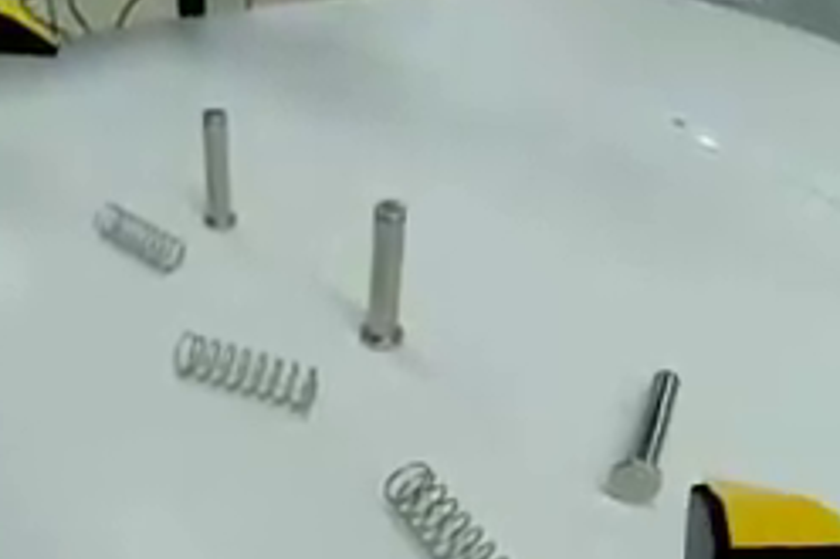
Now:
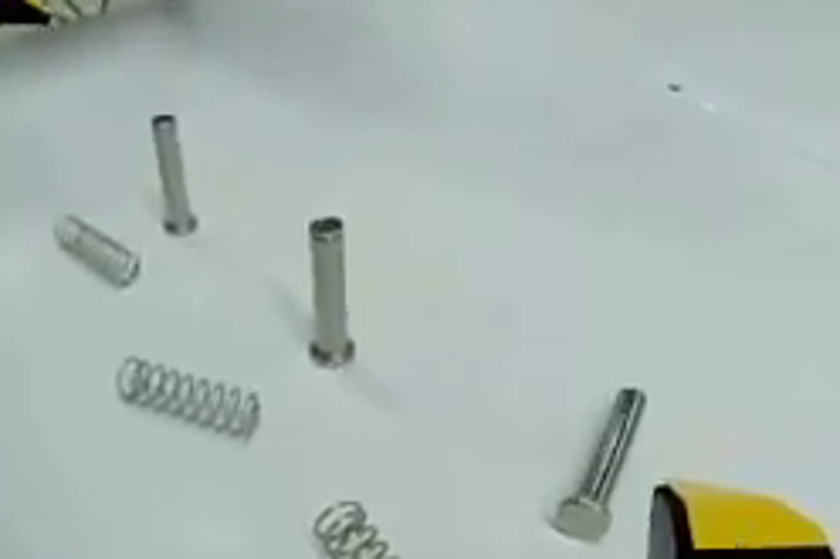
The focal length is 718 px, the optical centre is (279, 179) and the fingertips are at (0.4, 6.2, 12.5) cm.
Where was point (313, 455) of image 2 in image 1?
[369, 426]
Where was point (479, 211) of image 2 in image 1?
[508, 220]
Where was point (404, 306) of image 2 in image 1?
[447, 297]
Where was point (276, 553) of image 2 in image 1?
[339, 517]
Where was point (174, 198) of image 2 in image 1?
[216, 192]
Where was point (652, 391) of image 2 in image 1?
[681, 374]
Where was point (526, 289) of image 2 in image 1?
[558, 287]
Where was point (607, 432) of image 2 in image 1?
[650, 405]
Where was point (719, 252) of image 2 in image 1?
[732, 264]
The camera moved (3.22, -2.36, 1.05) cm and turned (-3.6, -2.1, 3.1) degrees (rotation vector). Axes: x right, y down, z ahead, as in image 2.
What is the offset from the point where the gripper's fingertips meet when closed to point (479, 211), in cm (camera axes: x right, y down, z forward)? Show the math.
Match in image 1: (508, 220)
Lens distortion: small
With the camera's turn undone = (508, 220) rotated by (3.6, 2.1, -3.1) degrees = (538, 162)
Disparity in x = 538 - 479 = 59 px
Pixels from centre = 538 - 279 = 259 px
Depth = (focal length * move right - pixels from centre * move ahead) / disparity = (718 * 3.22 - 259 * 1.05) / 59 = (2311.96 - 271.95) / 59 = 2040.01 / 59 = 34.6 cm
Right of the camera ≈ 9.9 cm
Down from the camera ≈ 1.6 cm
Offset = (right, down, depth) - fingertips = (9.9, 1.6, 34.6) - (0.4, 6.2, 12.5) = (9.5, -4.6, 22.1) cm
Between the fingers? no
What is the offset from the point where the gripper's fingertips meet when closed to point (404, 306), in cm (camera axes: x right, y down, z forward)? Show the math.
Match in image 1: (447, 297)
Lens distortion: small
With the camera's turn undone = (447, 297) rotated by (3.6, 2.1, -3.1) degrees = (479, 242)
Disparity in x = 479 - 404 = 75 px
Pixels from centre = 479 - 279 = 200 px
Depth = (focal length * move right - pixels from centre * move ahead) / disparity = (718 * 3.22 - 200 * 1.05) / 75 = (2311.96 - 210) / 75 = 2101.96 / 75 = 28.0 cm
Right of the camera ≈ 5.0 cm
Down from the camera ≈ 5.1 cm
Offset = (right, down, depth) - fingertips = (5.0, 5.1, 28.0) - (0.4, 6.2, 12.5) = (4.6, -1.1, 15.5) cm
Between the fingers? no
